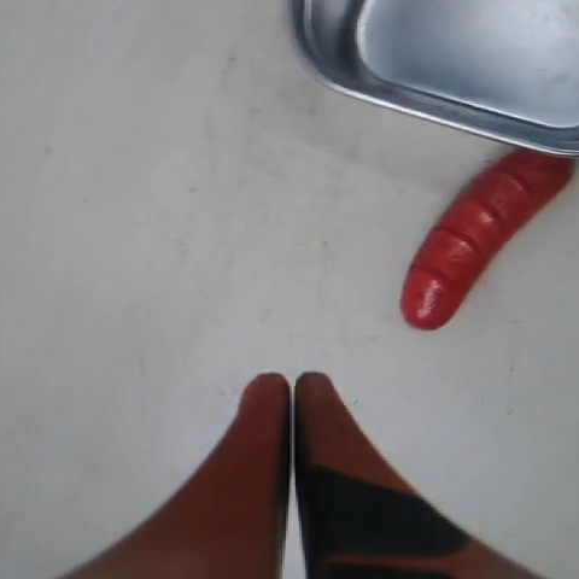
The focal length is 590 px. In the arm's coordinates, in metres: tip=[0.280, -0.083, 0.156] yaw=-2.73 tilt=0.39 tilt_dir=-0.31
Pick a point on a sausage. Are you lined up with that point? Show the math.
Sausage: at (493, 208)
Where the gripper would land: (393, 292)
Offset right in the picture ≈ 0.042 m
Offset up in the picture ≈ 0.041 m
Picture right, in the arm's axes = (cos(yaw), sin(yaw)) = (cos(-2.73), sin(-2.73)) = (-0.916, -0.400)
Picture up, in the arm's axes = (-sin(yaw), cos(yaw)) = (0.400, -0.916)
Move = offset right * picture right + offset up * picture up = 0.042 * (-0.916, -0.400) + 0.041 * (0.400, -0.916) = (-0.022, -0.054) m
Target = tip + move = (0.280, -0.083) + (-0.022, -0.054) = (0.258, -0.137) m
Length of the move = sqrt((-0.022)^2 + (-0.054)^2) = 0.058 m
Lined up (within 0.02 m)? 0.058 >= 0.02, so no
